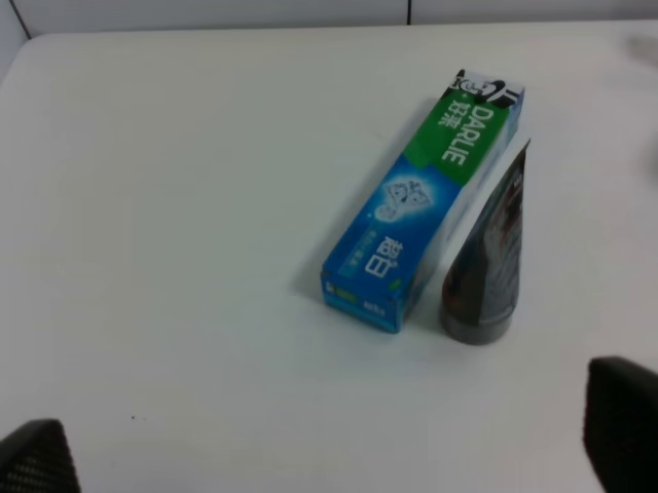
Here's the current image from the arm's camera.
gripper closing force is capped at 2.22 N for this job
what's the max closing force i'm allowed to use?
2.22 N

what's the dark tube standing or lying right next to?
the green and blue darlie box

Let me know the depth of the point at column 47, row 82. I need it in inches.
24.1 inches

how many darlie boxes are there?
there's just one darlie box.

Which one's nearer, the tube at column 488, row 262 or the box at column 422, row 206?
the tube

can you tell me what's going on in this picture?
a green and blue darlie box and a dark tube sit side by side on a white tabletop, with dark gripper tips showing at the lower corners.

